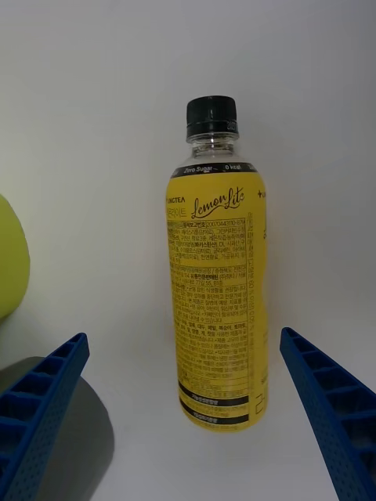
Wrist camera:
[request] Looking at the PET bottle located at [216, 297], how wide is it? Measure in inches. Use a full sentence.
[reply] Measured across, the PET bottle located at [216, 297] comes to 2.3in.
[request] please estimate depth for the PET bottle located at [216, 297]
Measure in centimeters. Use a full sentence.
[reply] The PET bottle located at [216, 297] is at a depth of 17.6cm.
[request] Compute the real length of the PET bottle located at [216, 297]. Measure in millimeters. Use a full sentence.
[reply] In real life, the PET bottle located at [216, 297] is about 203mm long.
